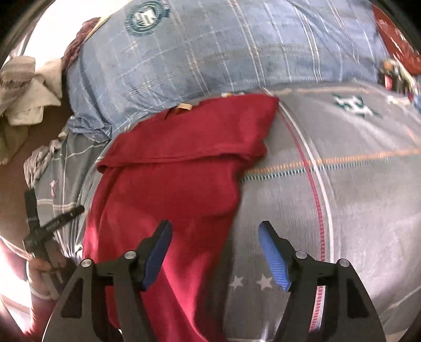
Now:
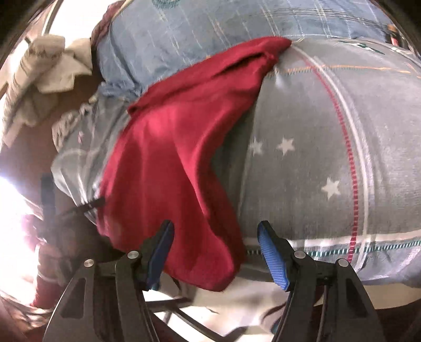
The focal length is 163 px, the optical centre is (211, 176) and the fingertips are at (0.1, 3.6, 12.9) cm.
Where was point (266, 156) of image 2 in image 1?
[246, 287]
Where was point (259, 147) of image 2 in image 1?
[240, 281]
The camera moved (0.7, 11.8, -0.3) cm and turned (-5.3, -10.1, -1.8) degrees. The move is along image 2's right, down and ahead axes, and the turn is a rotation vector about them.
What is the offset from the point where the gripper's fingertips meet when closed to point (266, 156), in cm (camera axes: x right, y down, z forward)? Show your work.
Same point in image 1: (246, 287)
Lens distortion: too large to triangulate
Depth ≈ 13.8 cm
Right of the camera ≈ 4.9 cm
Down from the camera ≈ -1.8 cm
Offset = (right, down, depth) - fingertips = (4.9, -1.8, 13.8) - (0.1, 3.6, 12.9) = (4.8, -5.4, 0.9) cm
Is that point where the fingertips would close? no
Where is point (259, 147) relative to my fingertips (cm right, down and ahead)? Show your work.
Same point in image 1: (240, 281)
Lens distortion: too large to triangulate
Depth ≈ 14.5 cm
Right of the camera ≈ 4.4 cm
Down from the camera ≈ -2.7 cm
Offset = (right, down, depth) - fingertips = (4.4, -2.7, 14.5) - (0.1, 3.6, 12.9) = (4.3, -6.3, 1.6) cm
Is that point where the fingertips would close? no
